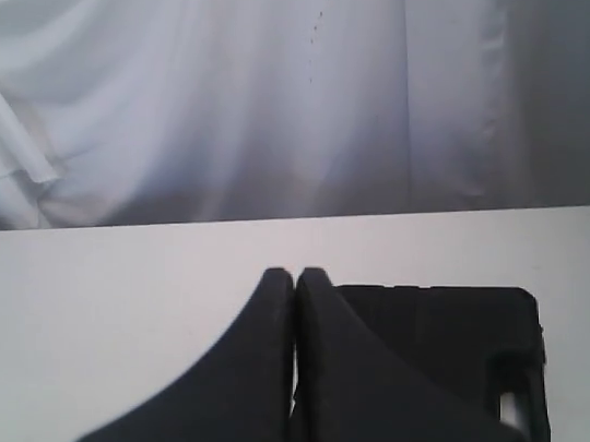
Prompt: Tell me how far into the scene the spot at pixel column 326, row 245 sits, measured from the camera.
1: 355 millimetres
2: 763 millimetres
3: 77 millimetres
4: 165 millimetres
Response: 2

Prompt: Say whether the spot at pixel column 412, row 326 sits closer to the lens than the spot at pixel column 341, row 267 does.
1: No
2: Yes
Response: 2

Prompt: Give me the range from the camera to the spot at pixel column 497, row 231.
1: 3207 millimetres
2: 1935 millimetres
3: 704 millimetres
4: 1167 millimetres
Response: 3

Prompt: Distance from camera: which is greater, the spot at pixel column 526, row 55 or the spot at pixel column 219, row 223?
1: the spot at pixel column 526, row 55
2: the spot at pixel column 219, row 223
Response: 2

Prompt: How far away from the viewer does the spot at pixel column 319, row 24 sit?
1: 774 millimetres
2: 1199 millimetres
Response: 1

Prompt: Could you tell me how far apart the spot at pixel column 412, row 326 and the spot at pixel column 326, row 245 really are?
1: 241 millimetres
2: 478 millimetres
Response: 1

